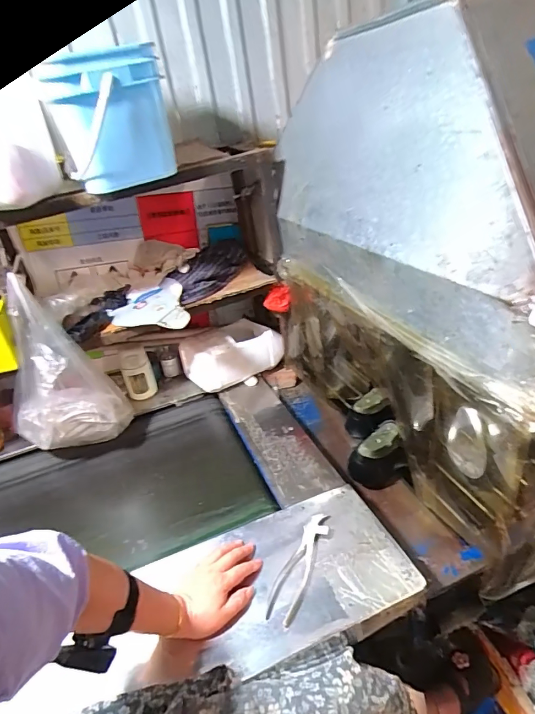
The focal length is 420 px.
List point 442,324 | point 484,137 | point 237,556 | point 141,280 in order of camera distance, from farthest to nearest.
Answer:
point 141,280
point 237,556
point 442,324
point 484,137

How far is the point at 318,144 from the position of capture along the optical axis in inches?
33.16

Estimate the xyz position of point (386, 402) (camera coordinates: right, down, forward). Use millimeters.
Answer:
(282, 107, 984)

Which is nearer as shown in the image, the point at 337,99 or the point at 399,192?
the point at 399,192

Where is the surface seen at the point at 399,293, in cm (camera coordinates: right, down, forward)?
(21.2, -10.1, 67.0)

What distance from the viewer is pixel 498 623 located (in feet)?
2.79

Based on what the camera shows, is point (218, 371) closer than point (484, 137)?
No

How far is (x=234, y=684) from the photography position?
52.5 cm

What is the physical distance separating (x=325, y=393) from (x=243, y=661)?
28.03 inches

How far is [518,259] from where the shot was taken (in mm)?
469

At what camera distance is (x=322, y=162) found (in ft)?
2.73

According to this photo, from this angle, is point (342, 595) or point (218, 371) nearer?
point (342, 595)

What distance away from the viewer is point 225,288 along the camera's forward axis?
104.3 centimetres

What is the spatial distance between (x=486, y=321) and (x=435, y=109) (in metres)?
0.30

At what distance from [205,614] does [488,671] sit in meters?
0.67

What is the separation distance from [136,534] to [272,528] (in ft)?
0.89

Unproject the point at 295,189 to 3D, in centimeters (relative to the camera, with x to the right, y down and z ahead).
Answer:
(6.3, -37.7, 93.7)

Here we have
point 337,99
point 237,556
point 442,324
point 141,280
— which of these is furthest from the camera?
point 141,280

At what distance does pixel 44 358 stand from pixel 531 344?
0.83 metres

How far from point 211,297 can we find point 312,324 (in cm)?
32.3

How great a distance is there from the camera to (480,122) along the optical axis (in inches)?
19.73

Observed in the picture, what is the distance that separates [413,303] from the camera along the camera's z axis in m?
0.65

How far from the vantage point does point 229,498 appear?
827 mm
